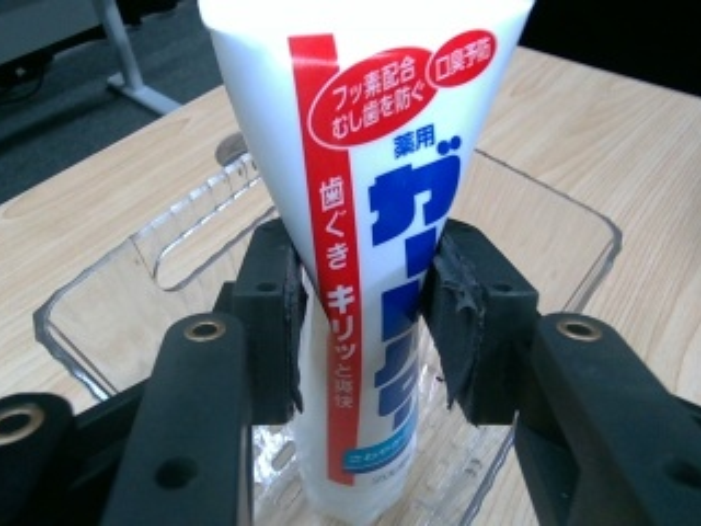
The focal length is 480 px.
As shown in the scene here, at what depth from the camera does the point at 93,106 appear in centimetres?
158.0

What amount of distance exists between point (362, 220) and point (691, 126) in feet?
1.201

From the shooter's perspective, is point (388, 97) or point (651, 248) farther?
point (651, 248)

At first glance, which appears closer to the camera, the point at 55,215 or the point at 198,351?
the point at 198,351

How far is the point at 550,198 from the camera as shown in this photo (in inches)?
5.17

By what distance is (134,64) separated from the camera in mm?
1523

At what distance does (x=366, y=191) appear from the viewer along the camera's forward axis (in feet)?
0.259

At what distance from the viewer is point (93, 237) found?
270mm

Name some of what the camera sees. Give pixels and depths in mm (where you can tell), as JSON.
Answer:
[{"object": "clear plastic box", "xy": [544, 198]}, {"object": "white toothpaste tube", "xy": [380, 165], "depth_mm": 77}]

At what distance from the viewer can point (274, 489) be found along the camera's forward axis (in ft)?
0.583

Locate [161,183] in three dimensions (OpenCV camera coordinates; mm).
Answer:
(-123, -52, 304)

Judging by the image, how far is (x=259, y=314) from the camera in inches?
3.04

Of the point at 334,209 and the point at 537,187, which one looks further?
the point at 537,187

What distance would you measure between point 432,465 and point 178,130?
0.286m

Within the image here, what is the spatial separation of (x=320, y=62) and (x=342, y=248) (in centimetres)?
3.1

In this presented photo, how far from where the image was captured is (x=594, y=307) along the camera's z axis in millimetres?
237

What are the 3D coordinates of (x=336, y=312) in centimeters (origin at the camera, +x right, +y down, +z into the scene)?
(-0.3, 1.0, 9.2)

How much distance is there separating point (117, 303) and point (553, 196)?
0.115m
